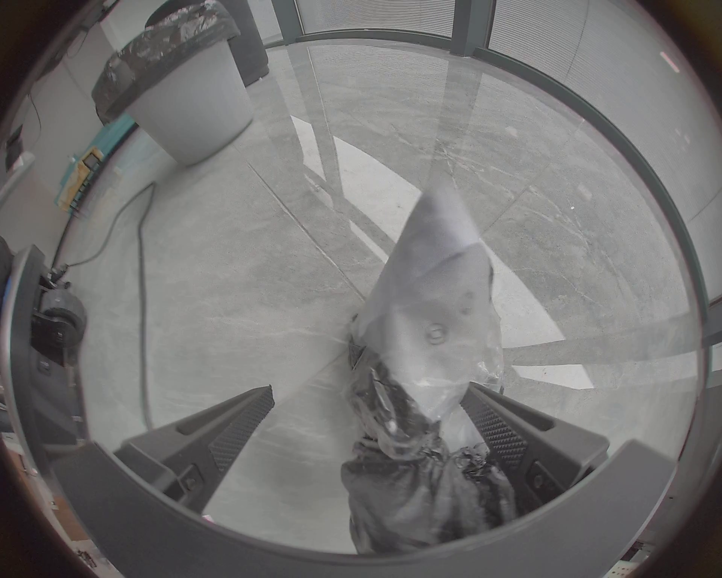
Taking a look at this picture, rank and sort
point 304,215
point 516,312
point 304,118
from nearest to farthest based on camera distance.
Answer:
point 516,312
point 304,215
point 304,118

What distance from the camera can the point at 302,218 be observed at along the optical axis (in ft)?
0.61

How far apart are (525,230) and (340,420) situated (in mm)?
244

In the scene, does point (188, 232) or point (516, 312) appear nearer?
point (516, 312)

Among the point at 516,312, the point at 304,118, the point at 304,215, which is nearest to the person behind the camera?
the point at 516,312

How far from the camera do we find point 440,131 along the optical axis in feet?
0.69

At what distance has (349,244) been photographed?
17.3 centimetres

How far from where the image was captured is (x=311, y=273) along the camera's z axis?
16.6 cm

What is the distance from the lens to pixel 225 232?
0.19 metres

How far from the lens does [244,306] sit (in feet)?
0.52

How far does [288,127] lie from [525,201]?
35.6cm

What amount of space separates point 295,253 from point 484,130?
31.1 centimetres

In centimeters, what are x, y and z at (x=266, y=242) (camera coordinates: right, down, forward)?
(-9.5, -4.8, 18.1)

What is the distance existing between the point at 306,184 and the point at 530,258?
9.75 inches

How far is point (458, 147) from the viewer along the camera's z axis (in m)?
0.20

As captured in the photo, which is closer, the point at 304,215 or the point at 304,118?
the point at 304,215

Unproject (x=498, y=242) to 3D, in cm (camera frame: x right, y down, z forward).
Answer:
(13.2, -4.5, 15.8)

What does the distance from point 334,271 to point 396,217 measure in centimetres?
7.8

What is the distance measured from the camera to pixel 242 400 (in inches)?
2.55

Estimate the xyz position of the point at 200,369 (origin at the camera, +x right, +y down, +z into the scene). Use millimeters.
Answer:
(-152, 76, 143)

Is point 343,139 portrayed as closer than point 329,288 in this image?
No

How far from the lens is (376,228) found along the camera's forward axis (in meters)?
0.17

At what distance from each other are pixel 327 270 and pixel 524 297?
0.18 metres
